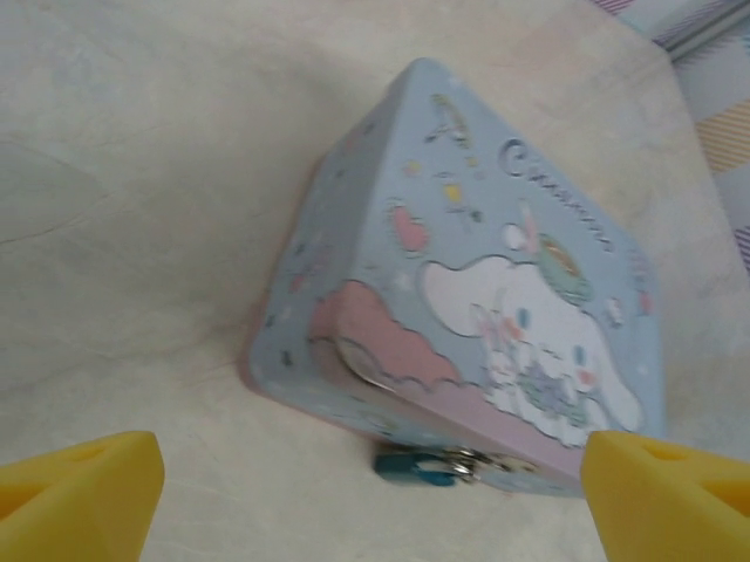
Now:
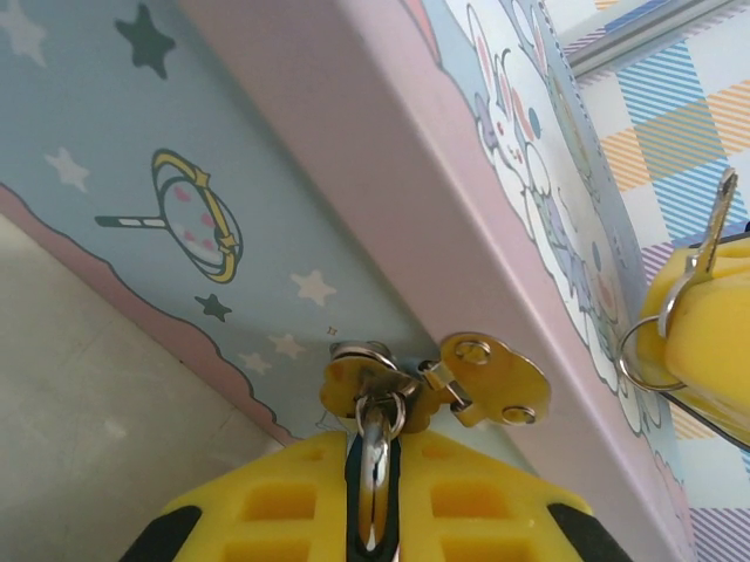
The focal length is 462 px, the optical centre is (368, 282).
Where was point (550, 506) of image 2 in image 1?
on the gripper
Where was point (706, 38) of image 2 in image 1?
out of view
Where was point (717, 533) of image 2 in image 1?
out of view
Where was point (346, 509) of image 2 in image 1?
on the gripper
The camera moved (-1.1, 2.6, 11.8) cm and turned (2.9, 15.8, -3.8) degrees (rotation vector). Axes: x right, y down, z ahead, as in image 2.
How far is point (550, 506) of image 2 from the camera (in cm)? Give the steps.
In image 1: it moves with the camera, so can't triangulate
Depth ≈ 6.1 cm
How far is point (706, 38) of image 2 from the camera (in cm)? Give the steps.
In image 1: out of view, so can't triangulate
Depth ≈ 61.7 cm
